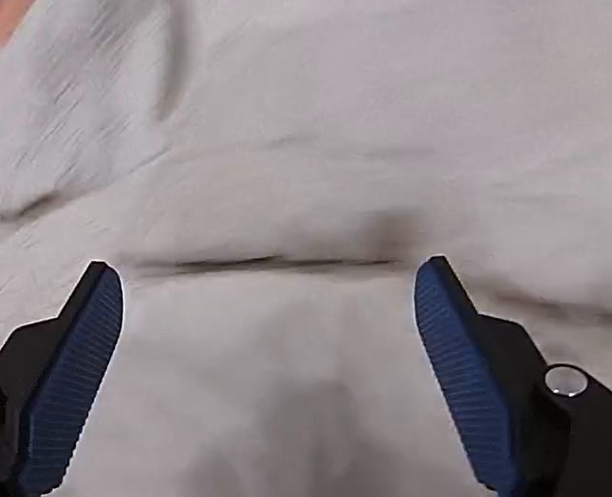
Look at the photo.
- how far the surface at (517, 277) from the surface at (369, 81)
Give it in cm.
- 11.7 centimeters
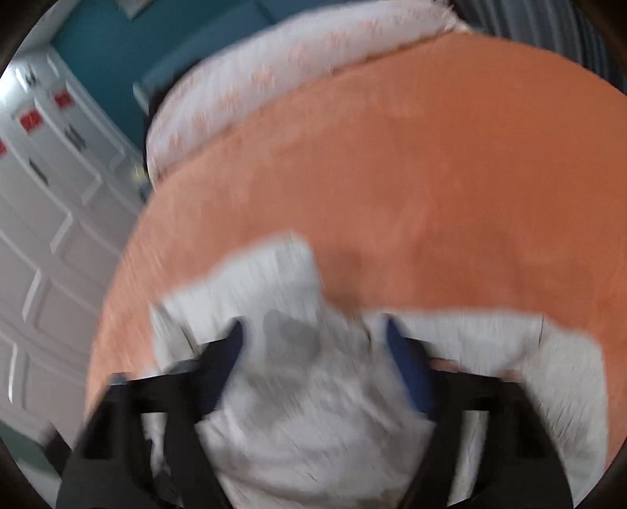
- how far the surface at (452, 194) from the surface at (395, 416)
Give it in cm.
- 20.2 centimeters
